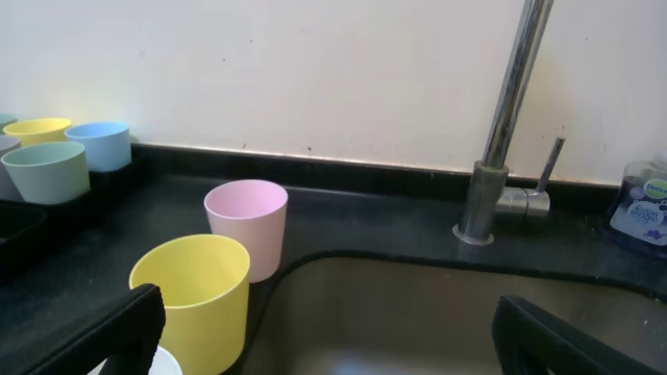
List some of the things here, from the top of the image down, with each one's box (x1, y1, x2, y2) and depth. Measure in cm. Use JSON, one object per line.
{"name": "metal faucet", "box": [453, 0, 565, 245], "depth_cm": 36.9}
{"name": "yellow cup", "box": [3, 118, 72, 147], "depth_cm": 46.9}
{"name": "blue cup", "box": [66, 122, 131, 172], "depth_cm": 44.7}
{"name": "green cup", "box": [1, 142, 90, 204], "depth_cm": 36.1}
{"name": "soap bottle", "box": [608, 150, 667, 258], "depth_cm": 39.5}
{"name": "pink cup", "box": [204, 180, 288, 282], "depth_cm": 35.2}
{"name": "black tray", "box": [0, 202, 48, 285], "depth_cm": 32.4}
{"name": "yellow cup", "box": [129, 234, 250, 375], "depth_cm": 26.7}
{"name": "sink", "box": [242, 257, 667, 375], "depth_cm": 30.3}

